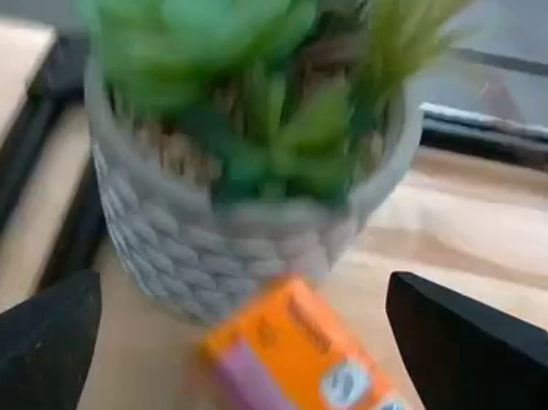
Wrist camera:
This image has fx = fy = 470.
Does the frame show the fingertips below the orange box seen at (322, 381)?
No
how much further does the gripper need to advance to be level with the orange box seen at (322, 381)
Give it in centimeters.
0.6 cm
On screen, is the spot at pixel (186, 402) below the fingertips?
Yes
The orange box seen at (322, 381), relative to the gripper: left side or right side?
Right
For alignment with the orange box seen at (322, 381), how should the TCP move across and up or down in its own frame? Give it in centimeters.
Right by 2.1 cm and down by 3.0 cm
